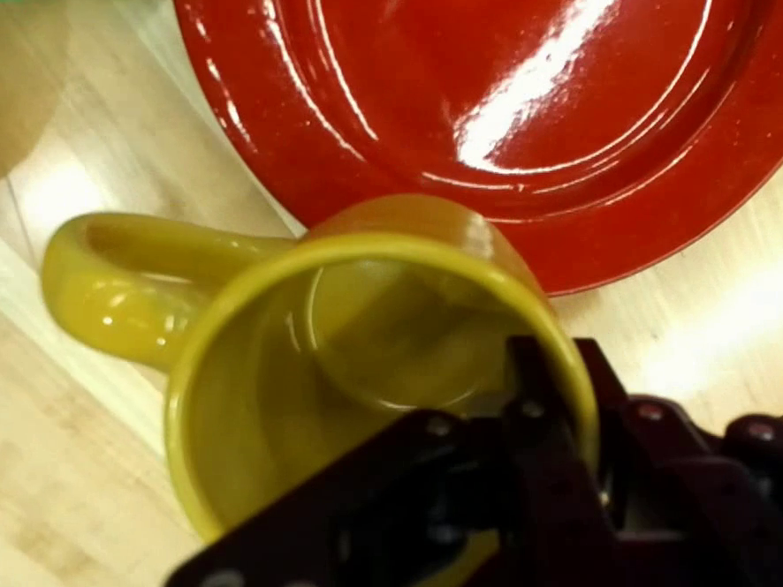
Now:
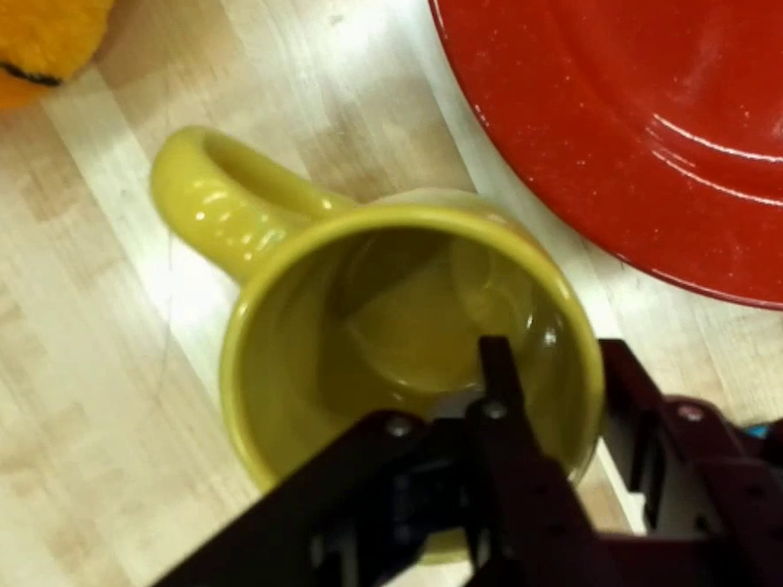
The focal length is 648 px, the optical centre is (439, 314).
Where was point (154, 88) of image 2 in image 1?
[0, 194]
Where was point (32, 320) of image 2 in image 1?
out of view
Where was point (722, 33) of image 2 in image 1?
[457, 99]
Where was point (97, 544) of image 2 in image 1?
[55, 536]
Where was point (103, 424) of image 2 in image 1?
[34, 452]
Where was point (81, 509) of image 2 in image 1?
[34, 515]
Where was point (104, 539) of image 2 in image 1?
[60, 532]
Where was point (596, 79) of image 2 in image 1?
[367, 149]
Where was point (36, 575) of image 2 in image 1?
[11, 567]
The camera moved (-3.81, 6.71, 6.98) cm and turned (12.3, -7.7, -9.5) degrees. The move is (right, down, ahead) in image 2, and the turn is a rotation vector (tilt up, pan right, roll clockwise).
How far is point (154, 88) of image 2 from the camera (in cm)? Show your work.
In image 1: (0, 194)
Lens distortion: small
Without the rotation = (0, 194) rotated by (-12.3, 7.7, 9.5) degrees = (138, 281)
Parallax in y = 281 - 88 = 193 px
Pixels from centre = 281 - 314 = -33 px
Depth = (focal length * move down - pixels from centre * move ahead) / parallax = (648 * 6.71 - (-33) * 6.98) / 193 = (4348.08 - (-230.34)) / 193 = 4578.42 / 193 = 23.7 cm
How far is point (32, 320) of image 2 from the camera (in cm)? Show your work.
In image 1: out of view, so can't triangulate
Depth ~ 26.7 cm
